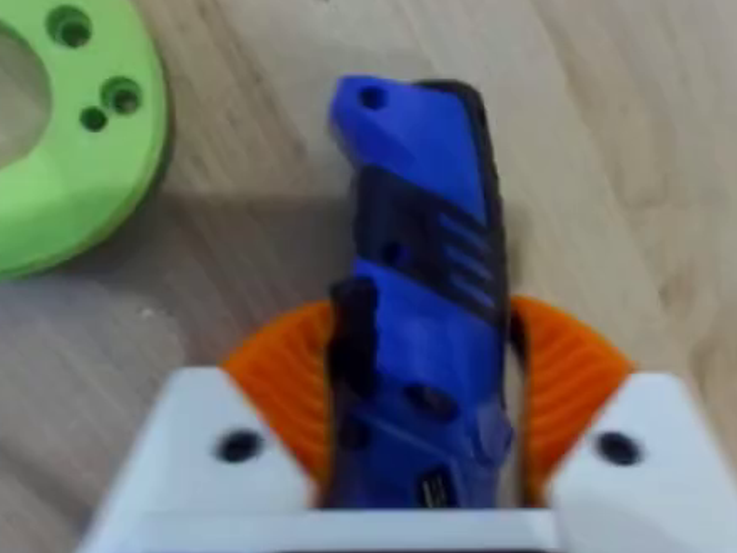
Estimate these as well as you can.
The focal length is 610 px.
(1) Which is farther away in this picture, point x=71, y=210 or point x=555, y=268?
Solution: point x=555, y=268
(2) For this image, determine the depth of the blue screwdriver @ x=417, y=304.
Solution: 17.4 cm
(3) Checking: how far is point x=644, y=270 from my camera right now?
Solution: 22.8 cm
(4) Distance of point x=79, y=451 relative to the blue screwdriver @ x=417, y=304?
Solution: 10.8 cm
